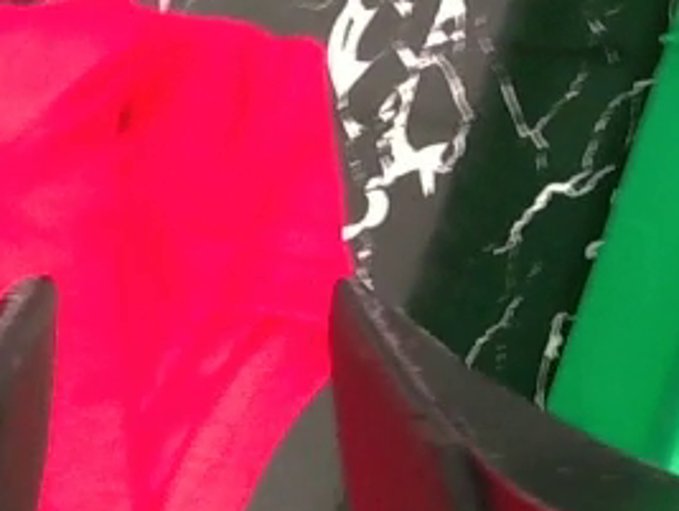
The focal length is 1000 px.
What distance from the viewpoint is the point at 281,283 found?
9.94 inches

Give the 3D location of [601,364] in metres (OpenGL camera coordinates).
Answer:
(0.074, -0.031, -0.302)

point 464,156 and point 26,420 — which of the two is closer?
point 26,420

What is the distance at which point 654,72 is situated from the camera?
32.4cm

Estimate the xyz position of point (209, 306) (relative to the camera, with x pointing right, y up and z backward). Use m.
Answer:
(-0.033, -0.012, -0.248)

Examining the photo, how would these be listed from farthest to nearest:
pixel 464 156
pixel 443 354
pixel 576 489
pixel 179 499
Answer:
1. pixel 464 156
2. pixel 179 499
3. pixel 443 354
4. pixel 576 489

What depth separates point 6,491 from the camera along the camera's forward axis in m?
0.11

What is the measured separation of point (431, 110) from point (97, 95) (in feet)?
0.36

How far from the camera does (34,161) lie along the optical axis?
0.20 meters

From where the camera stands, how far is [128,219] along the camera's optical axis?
227 mm

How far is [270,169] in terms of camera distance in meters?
0.24

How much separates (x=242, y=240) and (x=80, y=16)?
0.07 meters

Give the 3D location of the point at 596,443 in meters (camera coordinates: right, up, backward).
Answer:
(0.022, -0.016, -0.093)

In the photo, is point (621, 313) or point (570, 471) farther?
point (621, 313)

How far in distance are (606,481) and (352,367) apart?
0.06m

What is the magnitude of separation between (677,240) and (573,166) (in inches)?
1.59

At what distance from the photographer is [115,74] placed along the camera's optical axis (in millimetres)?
206

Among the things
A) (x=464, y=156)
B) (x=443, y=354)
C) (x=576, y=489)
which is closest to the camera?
(x=576, y=489)

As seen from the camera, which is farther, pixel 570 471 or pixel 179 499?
pixel 179 499

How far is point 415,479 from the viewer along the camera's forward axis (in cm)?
9.6

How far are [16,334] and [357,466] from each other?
46 millimetres

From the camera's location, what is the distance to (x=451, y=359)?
11.5 centimetres
